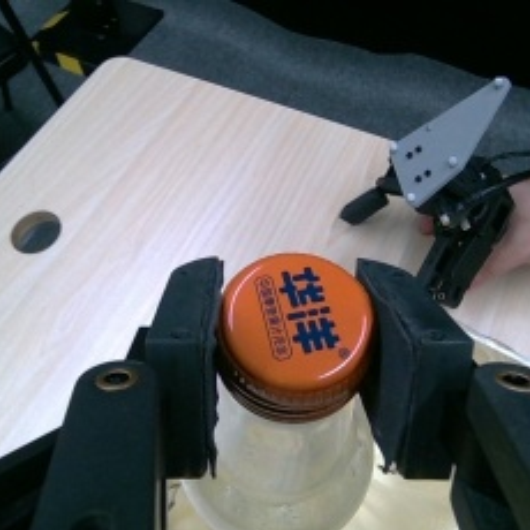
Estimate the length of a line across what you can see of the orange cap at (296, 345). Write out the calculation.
Real size ≈ 3.1 cm
Opposite edges: (296, 254), (296, 420)
Size in the image = 420 − 254 = 166 px
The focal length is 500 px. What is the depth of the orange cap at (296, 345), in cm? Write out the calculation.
Distance = focal length × real size ÷ size in the image = 500 × 3.1 ÷ 166 = 9.3 cm
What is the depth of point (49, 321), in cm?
43.2
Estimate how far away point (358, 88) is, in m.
1.368
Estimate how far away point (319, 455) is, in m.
0.108
